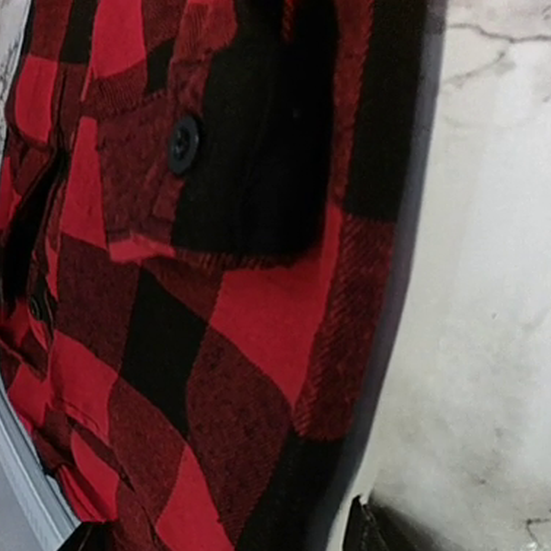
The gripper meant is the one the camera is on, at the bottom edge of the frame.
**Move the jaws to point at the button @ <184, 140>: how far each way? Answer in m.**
left by 0.008, up by 0.072

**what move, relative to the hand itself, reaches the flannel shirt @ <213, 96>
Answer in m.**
left by 0.003, up by 0.081, forward by 0.032

